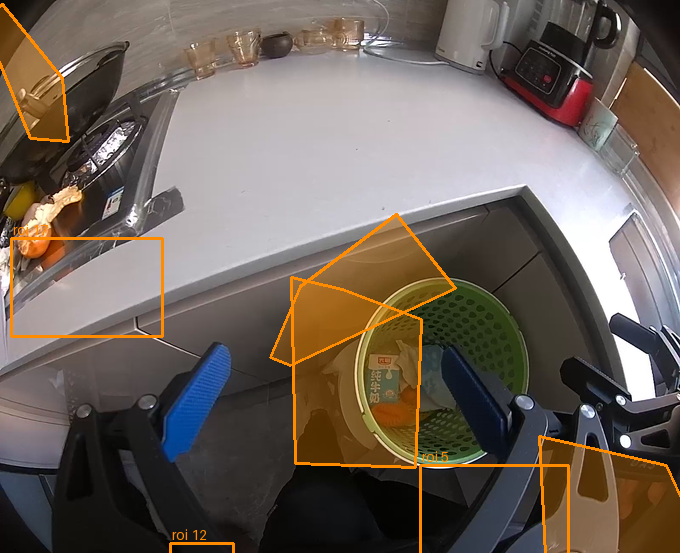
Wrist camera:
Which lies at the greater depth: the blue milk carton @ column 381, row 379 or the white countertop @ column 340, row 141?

blue milk carton

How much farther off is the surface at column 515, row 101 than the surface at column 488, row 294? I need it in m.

0.053

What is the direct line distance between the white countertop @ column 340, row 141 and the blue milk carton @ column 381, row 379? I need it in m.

0.422

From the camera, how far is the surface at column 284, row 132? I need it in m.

0.269

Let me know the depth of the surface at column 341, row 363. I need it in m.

0.591

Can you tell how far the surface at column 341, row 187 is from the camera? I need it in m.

0.225

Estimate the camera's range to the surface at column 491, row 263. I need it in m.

0.369

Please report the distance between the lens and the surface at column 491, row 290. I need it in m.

0.390

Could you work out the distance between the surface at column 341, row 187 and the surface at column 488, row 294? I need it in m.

0.281

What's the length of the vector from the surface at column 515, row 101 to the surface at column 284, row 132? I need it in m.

0.561

